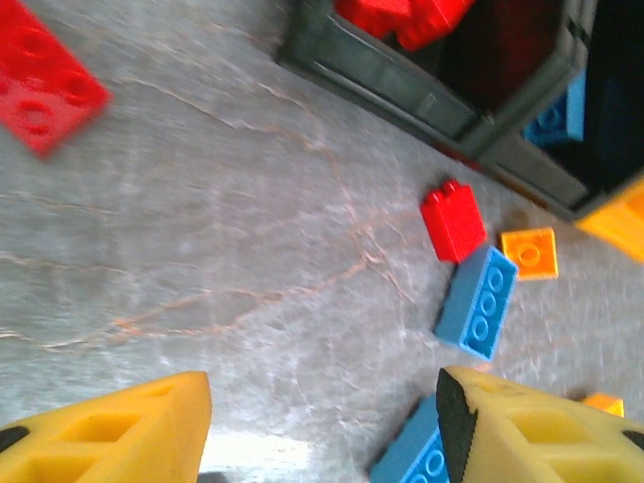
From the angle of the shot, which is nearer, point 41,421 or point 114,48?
point 41,421

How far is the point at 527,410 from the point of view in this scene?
0.228 feet

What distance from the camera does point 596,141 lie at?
0.901 ft

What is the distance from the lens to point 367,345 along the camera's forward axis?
22.2 centimetres

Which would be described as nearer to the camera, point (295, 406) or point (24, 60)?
point (24, 60)

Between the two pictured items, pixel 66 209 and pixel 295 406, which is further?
pixel 295 406

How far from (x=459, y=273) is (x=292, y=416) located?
133 millimetres

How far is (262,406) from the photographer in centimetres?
18.9

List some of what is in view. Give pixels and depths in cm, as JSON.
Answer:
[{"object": "blue brick", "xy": [413, 458], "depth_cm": 21.1}]

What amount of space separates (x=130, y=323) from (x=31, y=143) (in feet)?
0.24

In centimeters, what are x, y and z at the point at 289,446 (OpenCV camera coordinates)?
(-1.4, 10.2, 19.7)

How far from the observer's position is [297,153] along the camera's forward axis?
0.20 metres

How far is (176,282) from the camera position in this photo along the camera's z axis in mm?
169

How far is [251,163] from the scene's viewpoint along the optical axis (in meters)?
0.19

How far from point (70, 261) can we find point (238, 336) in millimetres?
76

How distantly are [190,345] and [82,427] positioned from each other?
10.3cm

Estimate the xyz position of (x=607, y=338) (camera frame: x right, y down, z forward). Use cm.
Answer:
(26.8, 8.9, 36.2)

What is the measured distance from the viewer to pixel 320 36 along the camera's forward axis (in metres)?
0.16
